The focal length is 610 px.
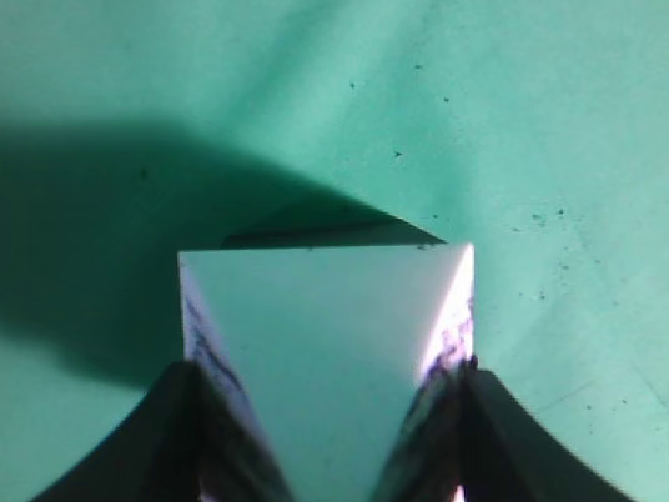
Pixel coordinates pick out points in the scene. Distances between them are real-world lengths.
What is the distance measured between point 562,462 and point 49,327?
16.7 centimetres

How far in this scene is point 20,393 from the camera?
20.0 centimetres

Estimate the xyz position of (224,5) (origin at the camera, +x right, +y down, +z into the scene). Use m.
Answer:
(-0.035, -0.078, 0.194)

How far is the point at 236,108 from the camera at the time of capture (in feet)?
0.645

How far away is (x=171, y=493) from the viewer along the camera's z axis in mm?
89

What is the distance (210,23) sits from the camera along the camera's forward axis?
19.4 centimetres

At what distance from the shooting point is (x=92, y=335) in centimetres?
20.0

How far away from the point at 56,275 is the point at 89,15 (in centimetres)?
8.3

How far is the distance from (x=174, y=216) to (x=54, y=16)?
0.071 meters

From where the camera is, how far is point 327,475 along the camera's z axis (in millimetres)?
95

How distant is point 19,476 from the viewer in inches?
8.00

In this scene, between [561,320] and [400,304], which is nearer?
[400,304]

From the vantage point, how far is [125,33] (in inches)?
7.55

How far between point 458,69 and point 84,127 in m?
0.123

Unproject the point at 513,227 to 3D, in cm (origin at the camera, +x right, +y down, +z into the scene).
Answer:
(6.2, -0.8, 21.1)

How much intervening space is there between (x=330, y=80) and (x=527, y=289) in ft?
0.322

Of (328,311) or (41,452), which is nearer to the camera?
(328,311)

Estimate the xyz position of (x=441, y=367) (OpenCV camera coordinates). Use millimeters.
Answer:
(18, 19, 102)

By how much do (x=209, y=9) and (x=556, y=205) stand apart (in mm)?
132

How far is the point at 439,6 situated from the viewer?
0.656 feet

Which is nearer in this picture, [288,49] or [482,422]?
[482,422]
